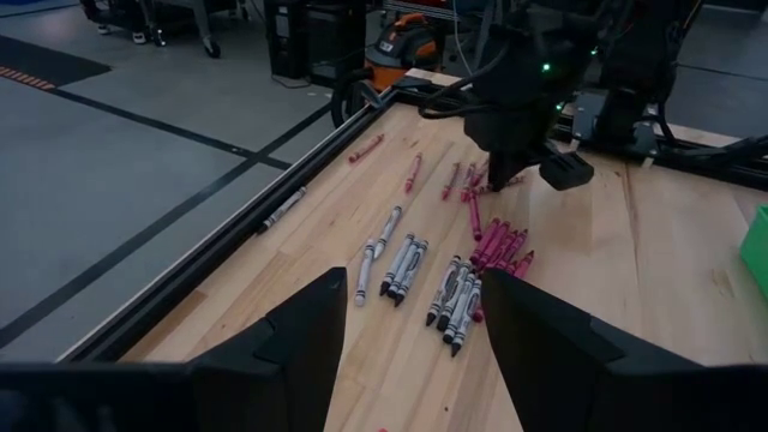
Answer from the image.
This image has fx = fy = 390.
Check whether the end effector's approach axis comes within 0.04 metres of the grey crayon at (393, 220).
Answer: Nope.
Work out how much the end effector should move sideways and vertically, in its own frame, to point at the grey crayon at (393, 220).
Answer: 0.4 centimetres left and 9.4 centimetres down.
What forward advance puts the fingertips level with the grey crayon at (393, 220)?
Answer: 31.5 centimetres.
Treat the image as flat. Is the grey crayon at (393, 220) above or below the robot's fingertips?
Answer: Above.
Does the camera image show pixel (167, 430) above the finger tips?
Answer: Nope.
